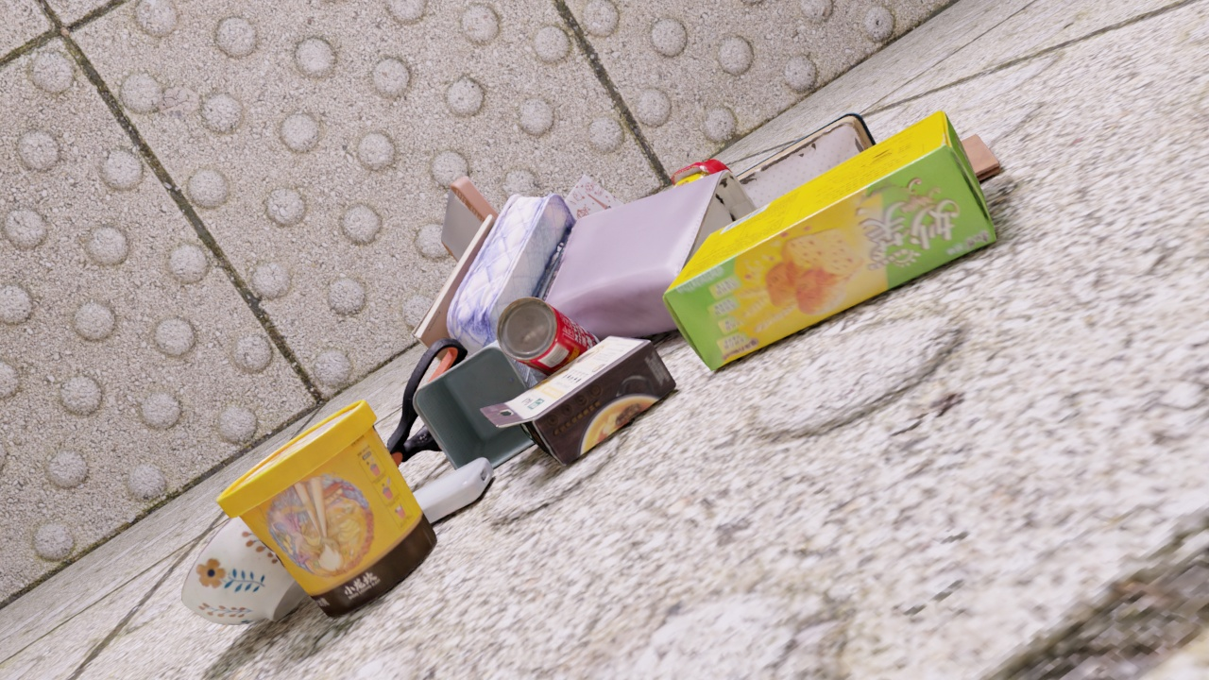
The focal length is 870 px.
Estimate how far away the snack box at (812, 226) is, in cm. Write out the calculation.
Edges: (674, 323), (974, 172)
Physical size: about 24.1 cm
Size in pixels = sqrt((974 - 674)^2 + (323 - 172)^2) = 336 px
Distance = focal length * physical size / size in pixels = 870 * 24.1 / 336 = 62.4 cm
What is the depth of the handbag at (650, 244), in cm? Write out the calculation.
Edges: (708, 175), (600, 338)
Physical size: about 18.6 cm
Size in pixels = sqrt((708 - 600)^2 + (338 - 175)^2) = 196 px
Distance = focal length * physical size / size in pixels = 870 * 18.6 / 196 = 82.6 cm
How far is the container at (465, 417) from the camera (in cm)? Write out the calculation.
Edges: (452, 366), (512, 457)
Physical size: about 9.7 cm
Size in pixels = sqrt((512 - 452)^2 + (457 - 366)^2) = 109 px
Distance = focal length * physical size / size in pixels = 870 * 9.7 / 109 = 77.4 cm
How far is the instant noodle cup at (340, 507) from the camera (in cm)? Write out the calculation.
Edges: (226, 514), (375, 413)
Physical size: about 12.8 cm
Size in pixels = sqrt((375 - 226)^2 + (514 - 413)^2) = 180 px
Distance = focal length * physical size / size in pixels = 870 * 12.8 / 180 = 61.9 cm
